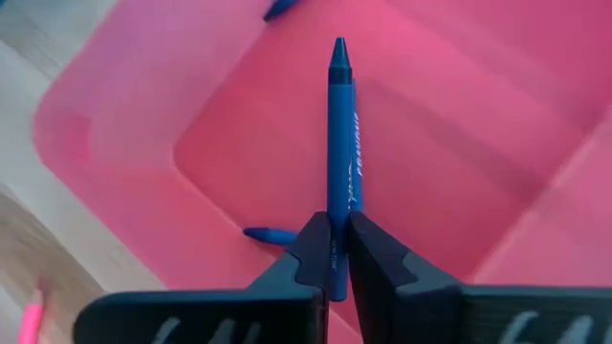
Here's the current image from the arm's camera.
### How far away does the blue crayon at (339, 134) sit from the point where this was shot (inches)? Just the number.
3.9

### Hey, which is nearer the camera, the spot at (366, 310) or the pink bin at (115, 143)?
spot at (366, 310)

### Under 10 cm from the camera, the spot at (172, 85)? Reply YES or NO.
NO

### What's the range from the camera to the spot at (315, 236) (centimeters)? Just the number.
8.5

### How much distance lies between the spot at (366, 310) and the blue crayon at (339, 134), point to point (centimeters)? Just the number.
5.2

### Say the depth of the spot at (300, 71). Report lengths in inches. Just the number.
6.8

